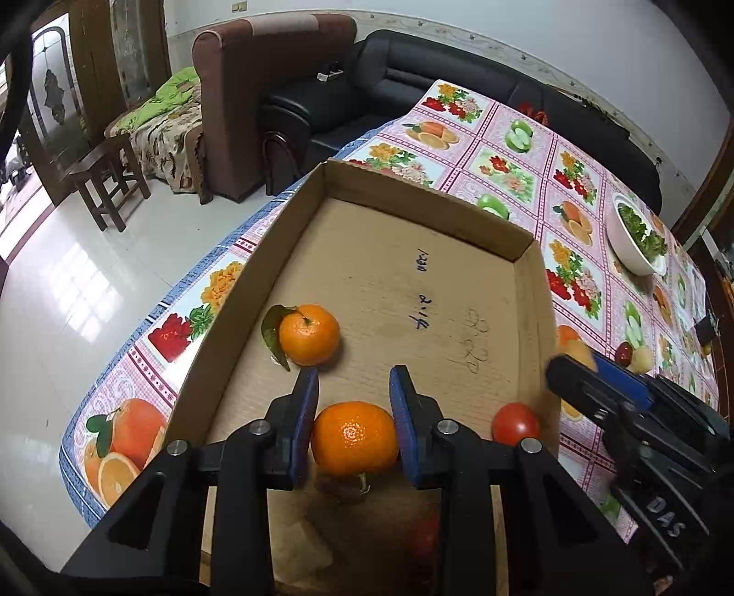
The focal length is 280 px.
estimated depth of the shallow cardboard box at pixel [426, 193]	9 inches
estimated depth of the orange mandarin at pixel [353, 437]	4 inches
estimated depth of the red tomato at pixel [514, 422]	5 inches
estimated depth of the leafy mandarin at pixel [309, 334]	6 inches
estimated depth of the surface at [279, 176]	50 inches
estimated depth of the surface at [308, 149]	42 inches
